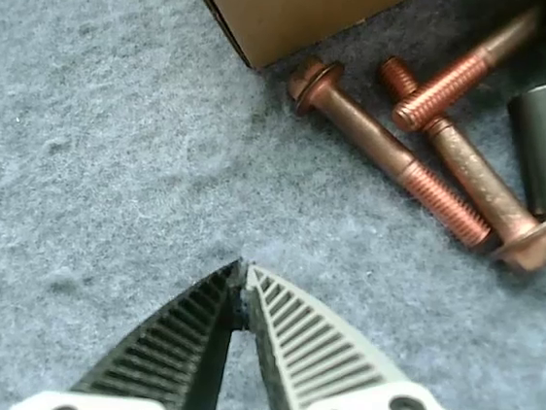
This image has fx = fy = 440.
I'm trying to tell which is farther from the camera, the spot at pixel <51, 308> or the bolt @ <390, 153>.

the spot at pixel <51, 308>

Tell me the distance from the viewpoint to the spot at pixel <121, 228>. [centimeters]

15.6 centimeters

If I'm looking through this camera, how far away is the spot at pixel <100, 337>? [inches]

6.0 inches

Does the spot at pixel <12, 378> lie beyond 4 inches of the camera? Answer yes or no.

yes

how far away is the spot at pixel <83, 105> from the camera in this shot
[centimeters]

16.8 centimeters

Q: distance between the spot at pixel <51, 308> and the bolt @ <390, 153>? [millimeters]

129 millimeters

